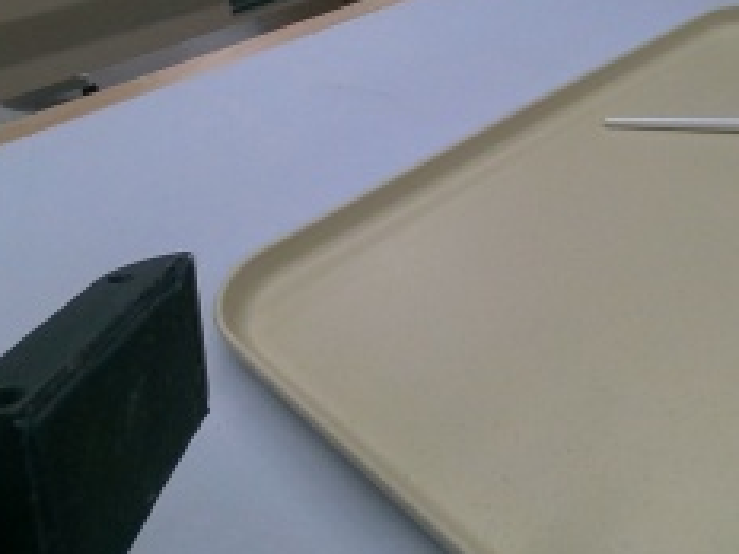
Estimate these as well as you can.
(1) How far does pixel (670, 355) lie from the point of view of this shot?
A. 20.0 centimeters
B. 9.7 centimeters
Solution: A
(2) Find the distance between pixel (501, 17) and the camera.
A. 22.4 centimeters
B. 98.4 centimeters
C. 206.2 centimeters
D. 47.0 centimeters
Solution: D
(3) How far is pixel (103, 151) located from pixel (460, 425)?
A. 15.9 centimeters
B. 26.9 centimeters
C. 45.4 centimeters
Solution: B
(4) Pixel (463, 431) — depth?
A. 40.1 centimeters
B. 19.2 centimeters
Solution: B
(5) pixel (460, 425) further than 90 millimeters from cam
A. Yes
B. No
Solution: A
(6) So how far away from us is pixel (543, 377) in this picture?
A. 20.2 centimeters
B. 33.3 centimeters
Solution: A
